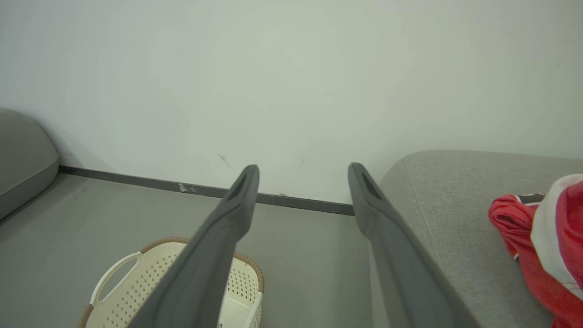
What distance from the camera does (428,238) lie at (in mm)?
273

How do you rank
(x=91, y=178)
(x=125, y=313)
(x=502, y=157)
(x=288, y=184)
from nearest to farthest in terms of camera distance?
(x=502, y=157)
(x=125, y=313)
(x=288, y=184)
(x=91, y=178)

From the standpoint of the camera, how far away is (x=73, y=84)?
68.7 centimetres

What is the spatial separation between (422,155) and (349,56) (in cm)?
24.3

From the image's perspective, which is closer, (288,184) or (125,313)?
(125,313)

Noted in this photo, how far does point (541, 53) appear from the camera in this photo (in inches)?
14.78

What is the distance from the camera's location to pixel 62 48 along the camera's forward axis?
24.32 inches

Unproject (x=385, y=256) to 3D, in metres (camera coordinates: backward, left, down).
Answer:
(-0.069, -0.029, 0.029)

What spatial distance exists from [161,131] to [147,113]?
0.215 feet

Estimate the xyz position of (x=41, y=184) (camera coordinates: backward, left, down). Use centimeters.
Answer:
(-82.5, 96.8, 8.3)

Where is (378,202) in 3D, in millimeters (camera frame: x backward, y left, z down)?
(-84, -32, 14)

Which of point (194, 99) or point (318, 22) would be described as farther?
point (194, 99)

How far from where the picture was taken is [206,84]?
57.8 cm

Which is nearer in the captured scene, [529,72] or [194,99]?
[529,72]

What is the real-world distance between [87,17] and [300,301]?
88.2cm

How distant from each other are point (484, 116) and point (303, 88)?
1.268 feet

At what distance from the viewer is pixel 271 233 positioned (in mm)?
679

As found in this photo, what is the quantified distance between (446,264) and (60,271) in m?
0.897

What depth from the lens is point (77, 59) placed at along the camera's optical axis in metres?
0.629

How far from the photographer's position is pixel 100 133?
785 mm

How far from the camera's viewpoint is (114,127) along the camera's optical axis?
75.1 centimetres

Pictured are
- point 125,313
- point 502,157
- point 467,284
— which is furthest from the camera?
point 125,313

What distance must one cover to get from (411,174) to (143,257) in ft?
1.801
